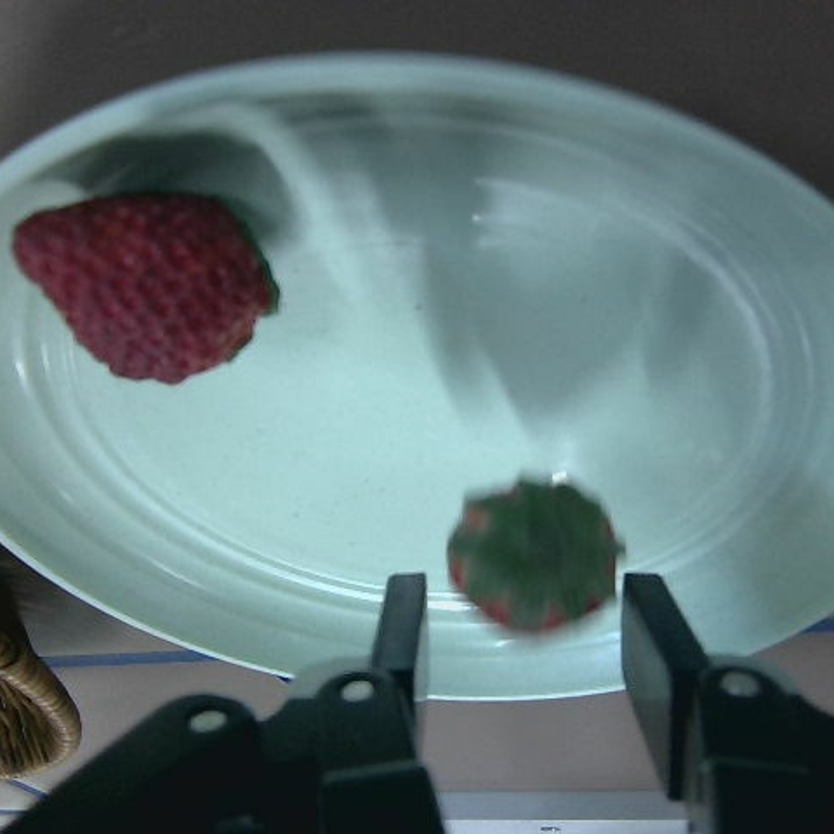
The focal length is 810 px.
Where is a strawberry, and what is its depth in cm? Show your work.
Location: (160, 282)
Endpoints: (92, 198), (223, 361)
Apparent size = √((223 - 92)² + (361 - 198)²) = 209 px
Physical size ≈ 3.0 cm
Depth = focal length × physical size / apparent size = 810 × 3.0 / 209 = 11.6 cm
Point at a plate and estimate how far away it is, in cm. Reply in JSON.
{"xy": [546, 278], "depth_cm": 14.1}
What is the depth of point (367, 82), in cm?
9.4
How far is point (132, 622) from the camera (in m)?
0.21
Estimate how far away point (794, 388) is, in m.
0.15
